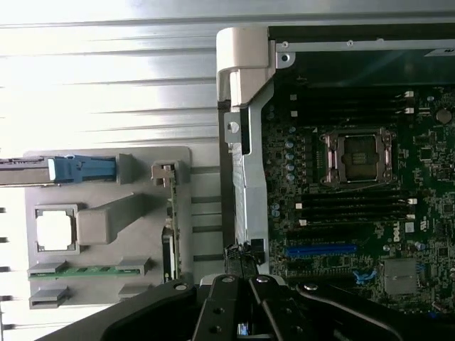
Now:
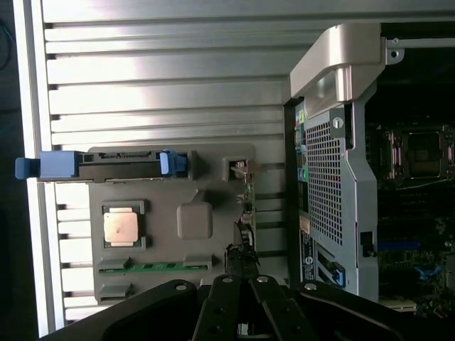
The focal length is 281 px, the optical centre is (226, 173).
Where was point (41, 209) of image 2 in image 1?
out of view
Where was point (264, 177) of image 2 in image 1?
[202, 180]
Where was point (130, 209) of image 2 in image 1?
[64, 212]
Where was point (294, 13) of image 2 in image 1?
[231, 14]
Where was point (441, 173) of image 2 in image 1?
[378, 177]
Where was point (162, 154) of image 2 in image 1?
[50, 160]
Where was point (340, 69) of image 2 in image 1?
[232, 73]
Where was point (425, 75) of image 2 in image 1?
[354, 78]
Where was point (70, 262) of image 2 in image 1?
[8, 266]
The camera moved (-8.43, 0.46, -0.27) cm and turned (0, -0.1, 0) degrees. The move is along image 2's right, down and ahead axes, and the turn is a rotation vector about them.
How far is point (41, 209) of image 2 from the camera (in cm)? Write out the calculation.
Same point in image 1: out of view, so can't triangulate
Depth by eye ~ 37.4 cm
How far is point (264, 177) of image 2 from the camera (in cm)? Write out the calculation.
Same point in image 1: (202, 180)
Lens distortion: small
With the camera's turn undone = (202, 180) rotated by (0, 0.1, 0) degrees = (202, 180)
Disparity in x = 202 - 264 = -62 px
Pixels from centre = 202 - 226 = -24 px
Depth = (focal length * move right - pixels from centre * move ahead) / disparity = (281 * (-8.43) - (-24) * (-0.27)) / (-62) = (-2368.83 - 6.48) / (-62) = -2375.31 / (-62) = 38.3 cm
